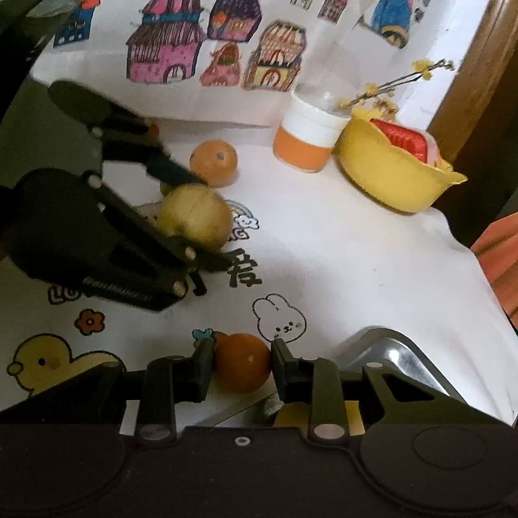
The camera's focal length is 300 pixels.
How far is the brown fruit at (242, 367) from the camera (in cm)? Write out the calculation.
True size ≈ 2.9 cm
Opposite edges: (242, 333), (242, 393)
Size in the image = 393 − 333 = 60 px
Distance from the camera = focal length × true size ÷ size in the image = 300 × 2.9 ÷ 60 = 14.5 cm
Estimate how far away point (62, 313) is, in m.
0.16
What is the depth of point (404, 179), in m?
0.33
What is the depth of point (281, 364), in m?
0.11
